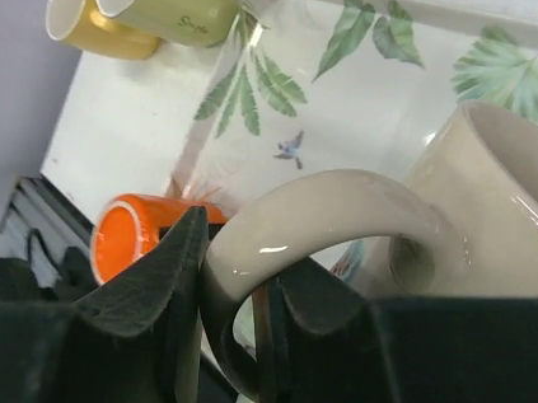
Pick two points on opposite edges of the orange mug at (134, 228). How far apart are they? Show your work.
Physical span ≈ 9.3 cm
Edges: (91, 248), (195, 201)
Span in the image = √((195 - 91)² + (248 - 201)²) = 114 px
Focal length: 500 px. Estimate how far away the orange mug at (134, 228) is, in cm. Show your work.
Depth = focal length · physical span / span in the image = 500 · 9.3 / 114 = 40.8 cm
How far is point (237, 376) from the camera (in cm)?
11.6
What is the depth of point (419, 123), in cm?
33.3
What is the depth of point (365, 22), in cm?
37.9
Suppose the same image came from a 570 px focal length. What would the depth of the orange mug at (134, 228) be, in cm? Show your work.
Depth = focal length · physical span / span in the image = 570 · 9.3 / 114 = 46.5 cm
